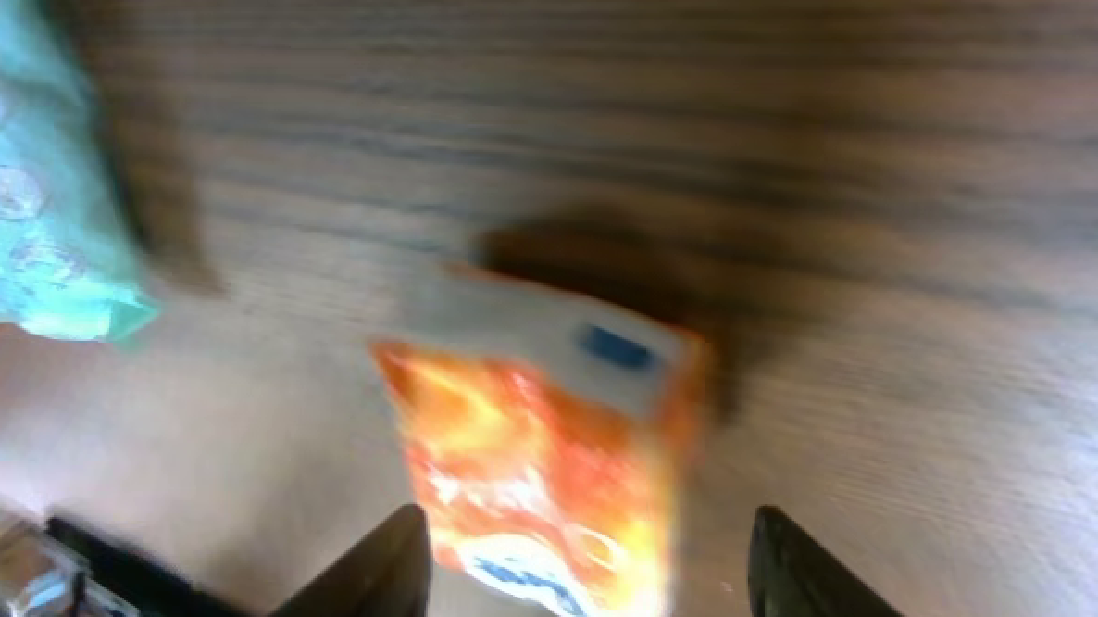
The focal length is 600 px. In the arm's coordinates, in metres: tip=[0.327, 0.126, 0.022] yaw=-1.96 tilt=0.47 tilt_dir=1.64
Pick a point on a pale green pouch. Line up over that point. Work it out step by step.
Pale green pouch: at (71, 293)
Spot straight below the gripper: (580, 539)
Error right in the image ~ -0.140 m
Error up in the image ~ 0.003 m
Image right, in the arm's axes = (cos(yaw), sin(yaw)) = (cos(-1.96), sin(-1.96)) = (-0.379, -0.925)
Image up, in the arm's axes = (-sin(yaw), cos(yaw)) = (0.925, -0.379)
Move = error right * image right + error up * image up = -0.140 * (-0.379, -0.925) + 0.003 * (0.925, -0.379) = (0.056, 0.128) m
Goal = tip + move = (0.327, 0.126) + (0.056, 0.128) = (0.383, 0.254) m
Distance to move = sqrt(0.056**2 + 0.128**2) = 0.140 m
Lined up before the move (within 0.02 m)? 0.140 >= 0.02, so no
